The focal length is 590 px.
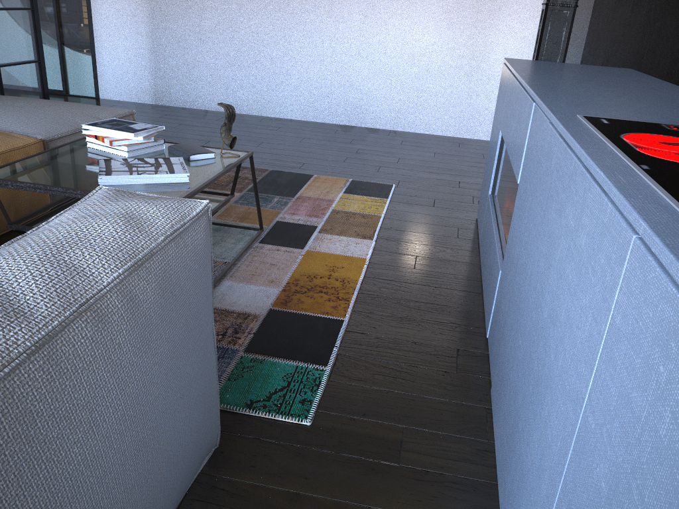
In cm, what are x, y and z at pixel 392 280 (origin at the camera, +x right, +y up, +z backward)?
(22, -9, -244)

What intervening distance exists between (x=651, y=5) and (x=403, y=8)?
3.68m

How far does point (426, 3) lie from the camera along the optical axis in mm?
4844

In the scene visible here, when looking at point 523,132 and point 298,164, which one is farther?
point 298,164

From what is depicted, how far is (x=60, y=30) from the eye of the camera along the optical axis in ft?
18.2

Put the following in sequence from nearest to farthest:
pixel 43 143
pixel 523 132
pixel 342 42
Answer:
pixel 523 132, pixel 43 143, pixel 342 42

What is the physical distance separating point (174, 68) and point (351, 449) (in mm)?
4804

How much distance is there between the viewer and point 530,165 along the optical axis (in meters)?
1.63

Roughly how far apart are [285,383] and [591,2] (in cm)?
1018

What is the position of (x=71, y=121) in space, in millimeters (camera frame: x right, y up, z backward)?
(-1411, 719, -3093)

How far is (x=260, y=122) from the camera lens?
17.1 feet

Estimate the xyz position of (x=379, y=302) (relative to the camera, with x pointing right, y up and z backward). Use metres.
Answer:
(0.15, -0.17, -2.26)

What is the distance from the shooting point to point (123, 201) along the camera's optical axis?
45.9 inches

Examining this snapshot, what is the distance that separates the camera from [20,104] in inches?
126

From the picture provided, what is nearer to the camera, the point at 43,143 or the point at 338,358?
the point at 338,358

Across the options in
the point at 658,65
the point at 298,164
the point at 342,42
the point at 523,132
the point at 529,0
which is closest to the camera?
the point at 523,132

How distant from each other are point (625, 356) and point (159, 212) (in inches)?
33.2

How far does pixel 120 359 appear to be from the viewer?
90 centimetres

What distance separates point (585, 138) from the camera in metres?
1.14

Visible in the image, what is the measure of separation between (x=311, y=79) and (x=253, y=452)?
14.2ft

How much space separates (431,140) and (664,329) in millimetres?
4549

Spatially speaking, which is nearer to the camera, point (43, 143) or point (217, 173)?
point (217, 173)

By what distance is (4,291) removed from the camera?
0.82 m
